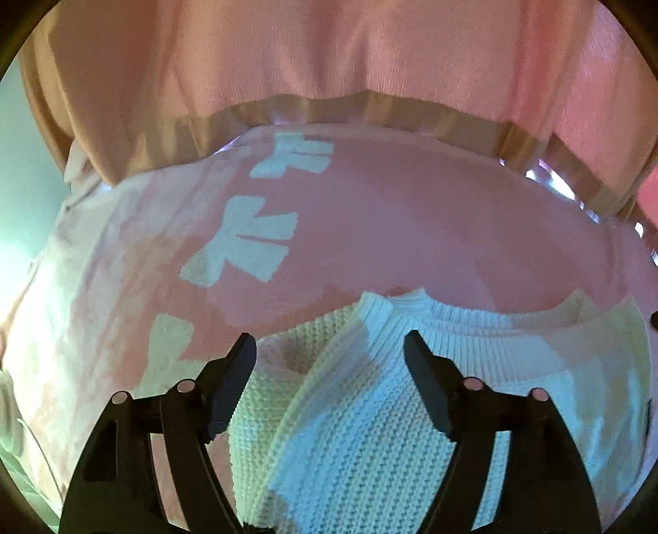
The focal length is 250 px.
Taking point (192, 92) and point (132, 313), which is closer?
point (132, 313)

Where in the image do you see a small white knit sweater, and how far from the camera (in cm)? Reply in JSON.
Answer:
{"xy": [370, 411], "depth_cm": 12.2}

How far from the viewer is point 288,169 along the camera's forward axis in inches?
10.38

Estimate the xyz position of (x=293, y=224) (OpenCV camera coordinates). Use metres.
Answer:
(-0.032, -0.041, 0.221)

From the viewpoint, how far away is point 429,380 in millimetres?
83

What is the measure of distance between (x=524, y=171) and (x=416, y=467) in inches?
15.95

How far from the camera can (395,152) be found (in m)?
0.28

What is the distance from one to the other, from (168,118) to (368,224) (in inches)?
10.60

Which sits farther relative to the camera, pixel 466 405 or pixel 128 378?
pixel 128 378

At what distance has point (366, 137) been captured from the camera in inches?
11.43

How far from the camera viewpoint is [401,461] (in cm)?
10.3

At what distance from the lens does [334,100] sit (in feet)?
0.82

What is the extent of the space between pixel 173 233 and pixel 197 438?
0.22m

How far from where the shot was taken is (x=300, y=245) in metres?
0.21

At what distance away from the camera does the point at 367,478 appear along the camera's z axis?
0.10 m

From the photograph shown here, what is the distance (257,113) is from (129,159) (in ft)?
0.60

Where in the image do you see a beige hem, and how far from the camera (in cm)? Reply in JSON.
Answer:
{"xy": [349, 111], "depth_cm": 27.1}

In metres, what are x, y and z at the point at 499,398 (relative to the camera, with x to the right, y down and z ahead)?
(0.058, 0.044, 0.063)

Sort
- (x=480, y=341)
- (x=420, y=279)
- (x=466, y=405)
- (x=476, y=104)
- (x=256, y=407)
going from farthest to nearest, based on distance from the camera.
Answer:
(x=476, y=104) > (x=420, y=279) > (x=480, y=341) > (x=256, y=407) > (x=466, y=405)
